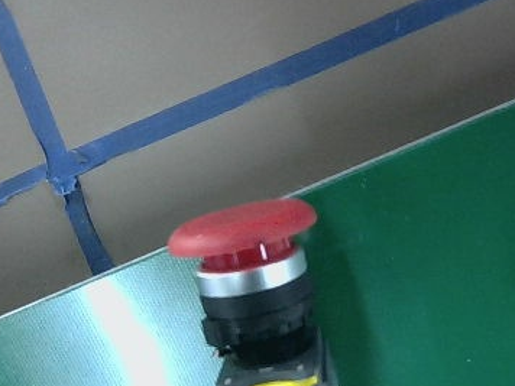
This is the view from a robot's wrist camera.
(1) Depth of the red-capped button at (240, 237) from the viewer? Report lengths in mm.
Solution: I'd estimate 172 mm.
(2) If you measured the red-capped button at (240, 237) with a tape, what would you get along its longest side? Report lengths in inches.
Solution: Roughly 1.6 in at its longest.
